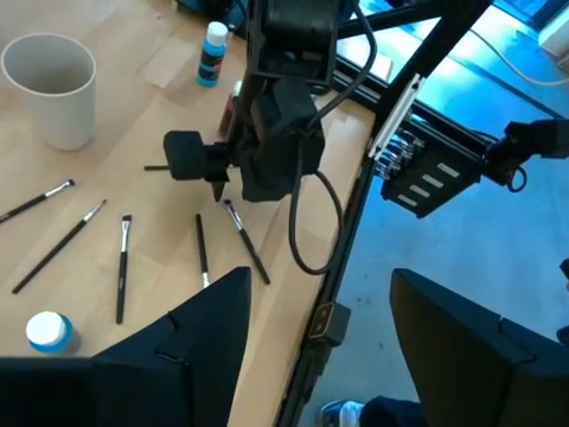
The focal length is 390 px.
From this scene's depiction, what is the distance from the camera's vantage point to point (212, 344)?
0.069 metres

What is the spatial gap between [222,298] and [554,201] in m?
2.653

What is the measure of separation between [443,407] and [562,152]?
0.735 metres

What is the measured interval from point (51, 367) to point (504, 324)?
7.3 centimetres

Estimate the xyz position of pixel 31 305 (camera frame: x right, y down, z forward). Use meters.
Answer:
(-0.270, 0.098, 0.405)

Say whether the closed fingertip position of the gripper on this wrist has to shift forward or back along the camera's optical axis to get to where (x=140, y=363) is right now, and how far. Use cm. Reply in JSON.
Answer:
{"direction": "back", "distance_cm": 5.3}

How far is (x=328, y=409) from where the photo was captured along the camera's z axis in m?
1.265

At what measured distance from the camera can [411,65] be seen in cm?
62.8

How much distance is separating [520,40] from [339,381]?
303.3 cm

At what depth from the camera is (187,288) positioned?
467mm

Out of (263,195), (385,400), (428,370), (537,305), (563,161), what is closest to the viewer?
(428,370)

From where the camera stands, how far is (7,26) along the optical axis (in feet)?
1.777

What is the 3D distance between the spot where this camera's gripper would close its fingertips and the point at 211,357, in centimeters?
4.7

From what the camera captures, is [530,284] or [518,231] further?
[518,231]

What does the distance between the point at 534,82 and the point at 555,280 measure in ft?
5.215

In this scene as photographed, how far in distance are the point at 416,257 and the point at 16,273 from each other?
154.9 centimetres

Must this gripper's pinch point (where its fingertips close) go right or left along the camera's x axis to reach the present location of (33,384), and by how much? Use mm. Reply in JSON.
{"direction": "left", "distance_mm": 33}

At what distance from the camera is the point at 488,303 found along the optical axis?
5.627ft

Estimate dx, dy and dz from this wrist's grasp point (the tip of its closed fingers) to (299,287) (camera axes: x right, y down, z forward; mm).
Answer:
(10, 80, 409)

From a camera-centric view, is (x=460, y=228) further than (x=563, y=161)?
No

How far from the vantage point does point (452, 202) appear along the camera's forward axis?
75.46 inches

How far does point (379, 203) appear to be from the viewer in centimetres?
175.1

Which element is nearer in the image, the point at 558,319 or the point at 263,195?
the point at 263,195

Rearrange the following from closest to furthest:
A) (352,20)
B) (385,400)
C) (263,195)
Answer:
(263,195) → (352,20) → (385,400)

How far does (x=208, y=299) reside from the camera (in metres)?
0.082

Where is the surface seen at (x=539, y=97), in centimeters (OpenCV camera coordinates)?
(180.1, -81.5, 269.0)

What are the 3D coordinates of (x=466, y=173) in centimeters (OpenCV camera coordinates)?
(35.3, -7.7, 74.4)
